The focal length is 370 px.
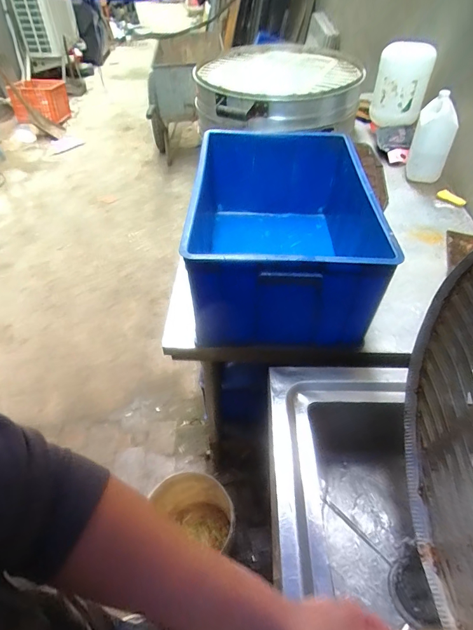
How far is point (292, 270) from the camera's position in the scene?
59.1 centimetres

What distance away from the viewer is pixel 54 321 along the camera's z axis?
1.93m

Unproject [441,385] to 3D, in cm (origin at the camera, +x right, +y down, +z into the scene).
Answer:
(33.6, 11.5, 61.4)

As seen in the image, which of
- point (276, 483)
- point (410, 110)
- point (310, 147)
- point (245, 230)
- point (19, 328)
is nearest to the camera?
point (276, 483)

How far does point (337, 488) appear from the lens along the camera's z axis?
77.8 cm

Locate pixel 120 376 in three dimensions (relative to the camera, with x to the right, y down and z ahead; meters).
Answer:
(-0.523, 0.277, 1.688)

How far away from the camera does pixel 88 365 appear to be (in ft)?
5.77

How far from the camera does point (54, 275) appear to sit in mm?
2145

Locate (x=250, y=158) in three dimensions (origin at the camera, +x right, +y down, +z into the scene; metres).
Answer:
(0.038, -0.416, 0.995)

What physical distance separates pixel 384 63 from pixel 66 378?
5.836ft

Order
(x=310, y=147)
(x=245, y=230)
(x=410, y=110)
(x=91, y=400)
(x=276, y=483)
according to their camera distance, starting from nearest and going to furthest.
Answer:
1. (x=276, y=483)
2. (x=310, y=147)
3. (x=245, y=230)
4. (x=410, y=110)
5. (x=91, y=400)

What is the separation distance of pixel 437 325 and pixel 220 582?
49.4 centimetres

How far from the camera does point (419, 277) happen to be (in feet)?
2.92

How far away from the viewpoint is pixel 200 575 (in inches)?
12.04

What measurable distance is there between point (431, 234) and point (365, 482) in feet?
2.15

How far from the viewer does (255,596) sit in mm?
309

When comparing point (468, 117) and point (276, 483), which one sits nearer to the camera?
point (276, 483)

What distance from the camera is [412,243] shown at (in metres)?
0.97

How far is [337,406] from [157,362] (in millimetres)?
1170

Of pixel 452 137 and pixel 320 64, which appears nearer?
pixel 452 137

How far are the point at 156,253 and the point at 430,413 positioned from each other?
193.1cm

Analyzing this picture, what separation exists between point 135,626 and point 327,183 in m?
1.29

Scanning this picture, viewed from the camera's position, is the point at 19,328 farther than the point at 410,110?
Yes
